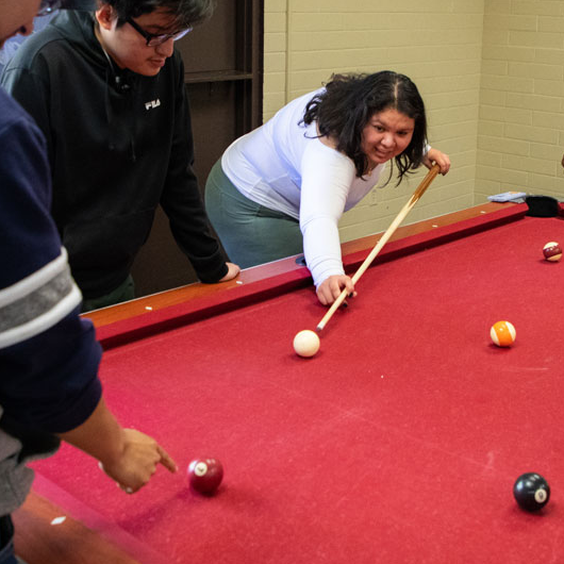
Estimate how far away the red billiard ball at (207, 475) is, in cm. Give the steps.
Edge pixels: (205, 458), (205, 496)
Actual size ≈ 5.8 cm
Size in the image = 496 − 458 = 38 px
Focal length ≈ 910 px
Depth = focal length × actual size ÷ size in the image = 910 × 5.8 ÷ 38 = 138.9 cm
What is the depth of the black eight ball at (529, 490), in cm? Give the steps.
Edge pixels: (531, 472), (531, 512)
Actual size ≈ 6.2 cm
Size in the image = 512 − 472 = 40 px
Depth = focal length × actual size ÷ size in the image = 910 × 6.2 ÷ 40 = 141.1 cm
